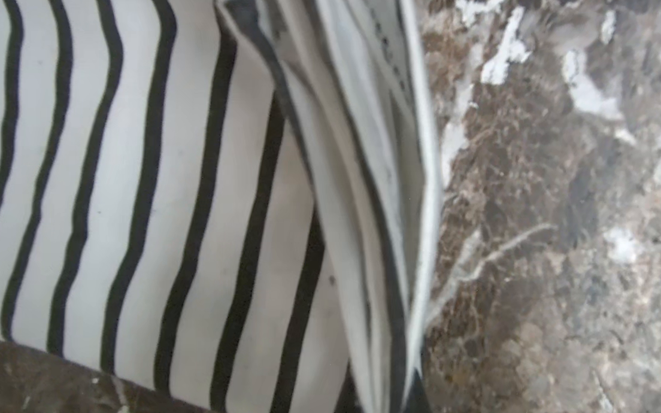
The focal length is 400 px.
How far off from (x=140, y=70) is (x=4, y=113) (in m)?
0.05

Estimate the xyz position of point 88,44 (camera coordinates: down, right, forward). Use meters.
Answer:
(-0.047, -0.073, 0.130)

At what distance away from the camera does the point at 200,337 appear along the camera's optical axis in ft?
0.42

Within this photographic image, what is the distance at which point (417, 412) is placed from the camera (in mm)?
80

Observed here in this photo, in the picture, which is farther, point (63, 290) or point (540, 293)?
point (63, 290)

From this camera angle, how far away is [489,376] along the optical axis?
106 millimetres

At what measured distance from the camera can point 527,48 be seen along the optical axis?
0.10 m

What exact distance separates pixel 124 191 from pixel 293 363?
2.76 inches

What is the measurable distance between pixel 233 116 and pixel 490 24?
75 mm

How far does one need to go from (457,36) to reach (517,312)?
0.07 metres

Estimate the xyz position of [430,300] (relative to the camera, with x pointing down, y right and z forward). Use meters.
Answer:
(0.023, 0.027, 0.109)

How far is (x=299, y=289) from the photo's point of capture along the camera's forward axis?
0.383 ft

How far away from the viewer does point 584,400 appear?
9.9 cm

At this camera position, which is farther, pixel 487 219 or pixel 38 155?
pixel 38 155

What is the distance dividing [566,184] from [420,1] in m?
0.06

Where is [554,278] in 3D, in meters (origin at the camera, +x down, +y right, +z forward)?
(0.017, 0.057, 0.099)

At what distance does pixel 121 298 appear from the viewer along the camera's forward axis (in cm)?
13.5

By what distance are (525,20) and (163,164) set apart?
0.359 ft

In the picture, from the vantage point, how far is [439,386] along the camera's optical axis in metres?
0.11

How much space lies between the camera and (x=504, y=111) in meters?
0.10
